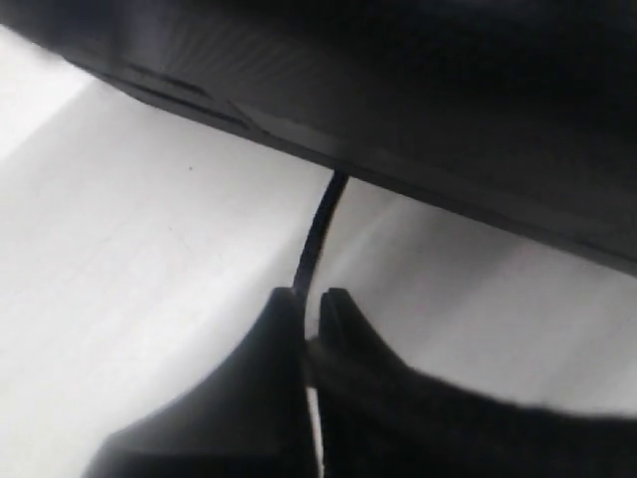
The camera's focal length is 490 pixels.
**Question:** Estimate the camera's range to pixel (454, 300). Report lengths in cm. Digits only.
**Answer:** 21.6

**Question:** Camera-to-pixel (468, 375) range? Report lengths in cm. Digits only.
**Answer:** 21.2

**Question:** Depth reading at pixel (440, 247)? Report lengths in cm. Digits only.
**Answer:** 22.0

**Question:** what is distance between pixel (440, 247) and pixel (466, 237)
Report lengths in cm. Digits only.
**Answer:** 1.2

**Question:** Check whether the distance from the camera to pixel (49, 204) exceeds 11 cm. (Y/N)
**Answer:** Y

